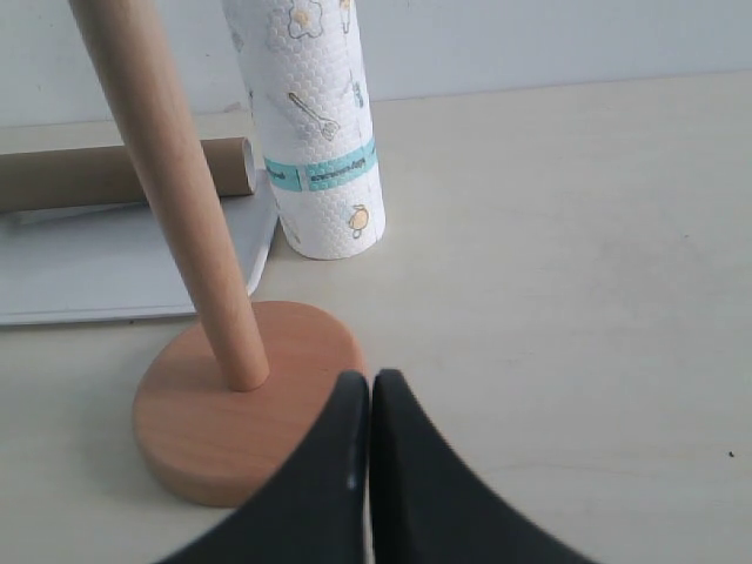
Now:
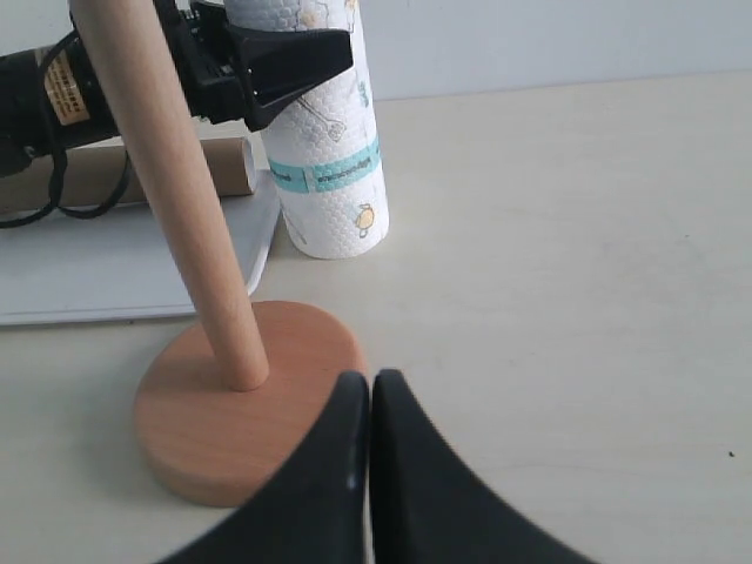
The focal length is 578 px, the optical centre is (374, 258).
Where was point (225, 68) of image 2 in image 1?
moved
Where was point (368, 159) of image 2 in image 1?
[362, 159]
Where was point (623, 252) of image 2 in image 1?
[617, 251]
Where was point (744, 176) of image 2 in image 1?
[741, 175]
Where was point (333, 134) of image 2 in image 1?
[326, 133]
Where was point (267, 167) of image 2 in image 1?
[263, 166]
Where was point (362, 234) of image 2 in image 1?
[356, 235]
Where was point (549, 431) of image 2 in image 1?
[539, 430]
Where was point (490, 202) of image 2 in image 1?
[486, 202]
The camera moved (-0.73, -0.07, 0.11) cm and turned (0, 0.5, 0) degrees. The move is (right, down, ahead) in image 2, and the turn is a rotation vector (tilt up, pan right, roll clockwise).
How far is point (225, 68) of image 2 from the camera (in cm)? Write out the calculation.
In image 1: it moved, so can't triangulate
Estimated depth ~ 31.9 cm
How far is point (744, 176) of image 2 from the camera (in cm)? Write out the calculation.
In image 1: (741, 175)
Lens distortion: small
Corrected for the turn = (741, 175) rotated by (0, -0.5, 0) degrees = (734, 175)
Shift in x = 734 - 744 = -10 px
Pixels from centre = 734 - 374 = 360 px
Depth = (focal length * move right - pixels from centre * move ahead) / shift = (578 * (-0.73) - 360 * 0.11) / (-10) = (-421.94 - 39.6) / (-10) = -461.54 / (-10) = 46.2 cm
